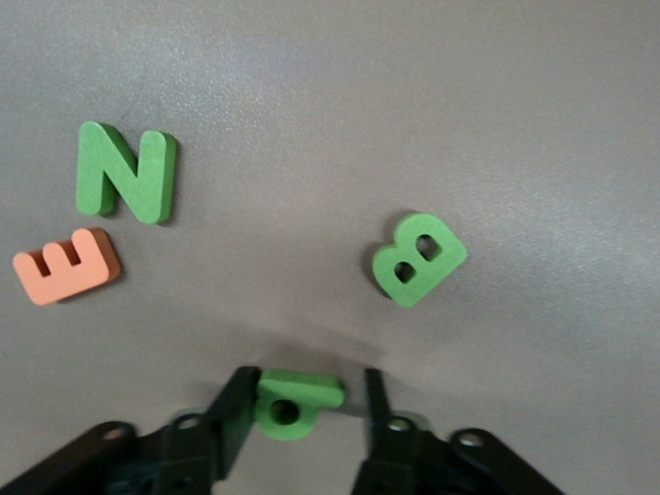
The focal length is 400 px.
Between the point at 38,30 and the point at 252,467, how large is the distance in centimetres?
17.8

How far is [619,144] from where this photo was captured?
14.2cm

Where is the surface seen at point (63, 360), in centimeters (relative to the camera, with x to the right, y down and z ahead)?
(-10.4, 4.2, 15.3)

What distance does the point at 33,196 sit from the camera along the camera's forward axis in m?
0.143

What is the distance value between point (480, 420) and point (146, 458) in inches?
4.79

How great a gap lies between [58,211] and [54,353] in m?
0.055

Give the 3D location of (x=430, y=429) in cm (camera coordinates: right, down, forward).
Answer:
(3.9, 7.1, 16.0)

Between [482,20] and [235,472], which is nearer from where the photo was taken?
[482,20]

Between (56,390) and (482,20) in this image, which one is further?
(56,390)

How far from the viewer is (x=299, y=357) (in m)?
0.154

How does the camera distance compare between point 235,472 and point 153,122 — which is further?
point 235,472

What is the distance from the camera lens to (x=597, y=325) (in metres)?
0.153

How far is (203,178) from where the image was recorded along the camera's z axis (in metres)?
0.143

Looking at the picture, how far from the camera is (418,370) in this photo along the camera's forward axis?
0.510 ft

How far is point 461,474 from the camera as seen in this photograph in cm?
10.3

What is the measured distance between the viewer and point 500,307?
152 mm

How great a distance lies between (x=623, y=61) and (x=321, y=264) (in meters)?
0.127
